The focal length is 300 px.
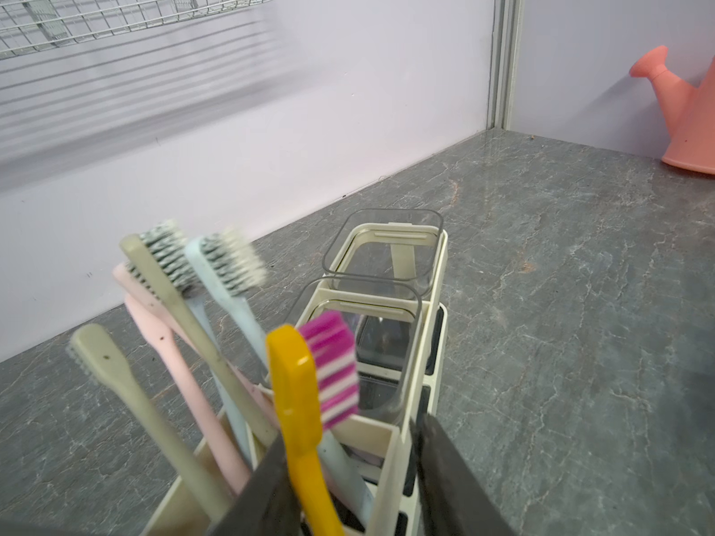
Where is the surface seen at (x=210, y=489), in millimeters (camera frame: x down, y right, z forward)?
(80, -57, 116)

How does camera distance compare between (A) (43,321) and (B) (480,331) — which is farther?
(A) (43,321)

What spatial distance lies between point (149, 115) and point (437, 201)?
0.40m

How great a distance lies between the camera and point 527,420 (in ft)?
0.71

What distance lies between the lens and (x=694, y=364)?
222 millimetres

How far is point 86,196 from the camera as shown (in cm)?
37.7

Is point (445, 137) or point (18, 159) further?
point (445, 137)

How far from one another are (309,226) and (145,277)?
0.38m

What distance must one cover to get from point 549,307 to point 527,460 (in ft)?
0.44

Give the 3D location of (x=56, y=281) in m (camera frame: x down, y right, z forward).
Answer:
(0.016, -0.399, 0.395)

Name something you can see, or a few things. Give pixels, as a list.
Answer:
- yellow toothbrush (297, 394)
- cream toothbrush holder (439, 259)

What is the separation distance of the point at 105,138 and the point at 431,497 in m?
0.48

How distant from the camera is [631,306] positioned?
267 mm

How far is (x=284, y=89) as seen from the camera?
0.44m

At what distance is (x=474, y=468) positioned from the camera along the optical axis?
7.87 inches

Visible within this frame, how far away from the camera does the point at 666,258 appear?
299mm

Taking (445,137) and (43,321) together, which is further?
(445,137)

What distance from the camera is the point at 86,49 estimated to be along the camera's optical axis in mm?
328
